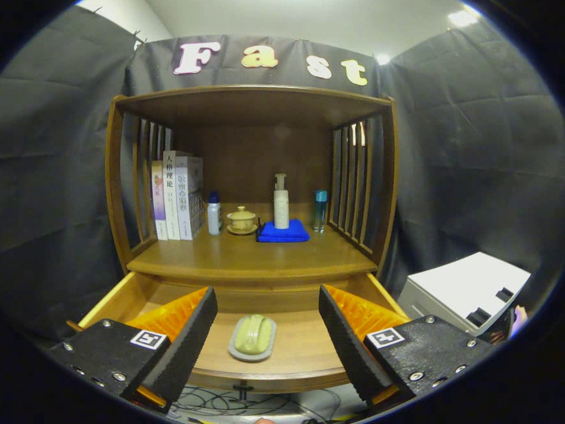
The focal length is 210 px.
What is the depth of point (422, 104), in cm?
86.9
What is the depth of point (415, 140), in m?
0.976
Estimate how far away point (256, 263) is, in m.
0.424
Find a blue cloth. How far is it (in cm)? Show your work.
Pixel: (273, 234)
Endpoints: (261, 230), (306, 230)
Apparent size = 306 - 261 = 45 px
Actual size ≈ 12.7 cm
Depth = focal length · actual size / apparent size = 210 · 12.7 / 45 = 59.3 cm
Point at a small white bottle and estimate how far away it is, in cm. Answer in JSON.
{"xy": [281, 194], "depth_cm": 61.0}
